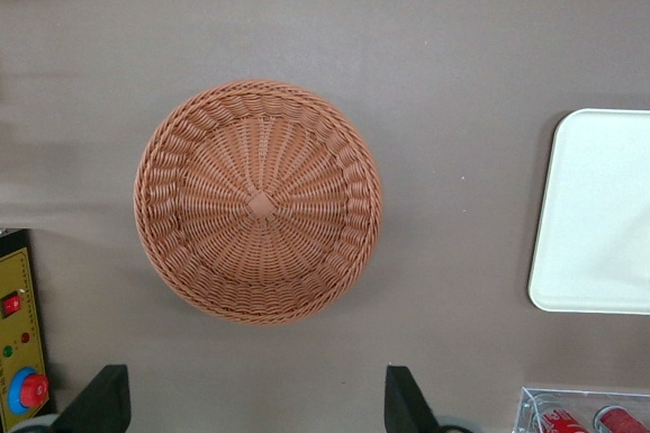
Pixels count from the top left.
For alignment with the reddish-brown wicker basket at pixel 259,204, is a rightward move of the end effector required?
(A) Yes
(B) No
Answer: (B) No
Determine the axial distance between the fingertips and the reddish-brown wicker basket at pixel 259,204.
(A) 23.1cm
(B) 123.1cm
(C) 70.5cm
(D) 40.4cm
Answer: (D) 40.4cm
